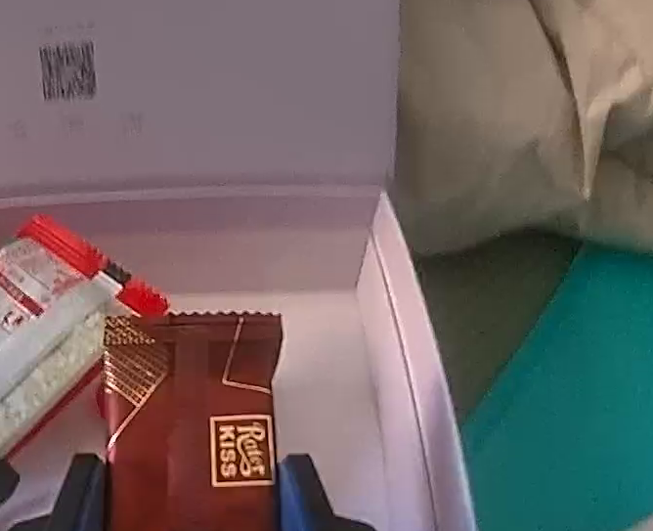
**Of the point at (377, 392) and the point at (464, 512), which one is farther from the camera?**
the point at (377, 392)

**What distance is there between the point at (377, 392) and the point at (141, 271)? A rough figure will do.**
10 cm

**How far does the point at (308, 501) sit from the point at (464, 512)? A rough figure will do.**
6 cm

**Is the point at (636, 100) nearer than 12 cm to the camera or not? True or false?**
false

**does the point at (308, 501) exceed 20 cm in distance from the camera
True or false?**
false

